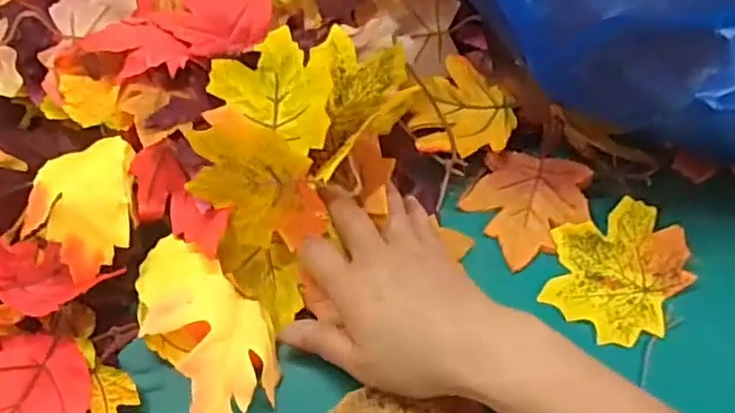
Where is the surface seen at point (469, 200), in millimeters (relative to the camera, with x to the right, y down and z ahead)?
(70, -4, 473)

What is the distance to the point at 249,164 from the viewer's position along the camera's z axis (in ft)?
1.23

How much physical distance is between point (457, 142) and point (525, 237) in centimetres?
8.2

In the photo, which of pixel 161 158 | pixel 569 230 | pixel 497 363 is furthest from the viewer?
pixel 569 230

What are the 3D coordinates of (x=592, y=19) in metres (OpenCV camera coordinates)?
(0.117, -0.099, 0.363)

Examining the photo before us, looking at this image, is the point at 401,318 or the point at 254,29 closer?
the point at 401,318

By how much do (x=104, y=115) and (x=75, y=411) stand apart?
0.20m

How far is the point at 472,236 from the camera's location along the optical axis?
457 millimetres

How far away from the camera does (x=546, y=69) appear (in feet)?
1.32

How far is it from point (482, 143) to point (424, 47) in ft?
0.32

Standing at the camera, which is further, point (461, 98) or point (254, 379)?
point (461, 98)

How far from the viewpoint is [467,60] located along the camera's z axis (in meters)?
0.52

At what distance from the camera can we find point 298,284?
1.386 feet

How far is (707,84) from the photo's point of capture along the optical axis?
0.38 metres

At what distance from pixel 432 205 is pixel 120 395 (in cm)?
24.1

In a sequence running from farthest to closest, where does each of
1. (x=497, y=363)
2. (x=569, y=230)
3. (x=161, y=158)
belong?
1. (x=569, y=230)
2. (x=161, y=158)
3. (x=497, y=363)

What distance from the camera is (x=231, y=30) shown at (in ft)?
1.53

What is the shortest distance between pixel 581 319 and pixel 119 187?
30.4 cm

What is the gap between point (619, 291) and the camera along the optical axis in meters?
0.44

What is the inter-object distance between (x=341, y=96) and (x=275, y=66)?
0.157 ft

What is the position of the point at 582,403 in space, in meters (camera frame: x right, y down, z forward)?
(0.107, 0.099, 0.343)

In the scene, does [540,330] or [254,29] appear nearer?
[540,330]

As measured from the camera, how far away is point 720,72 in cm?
37.7
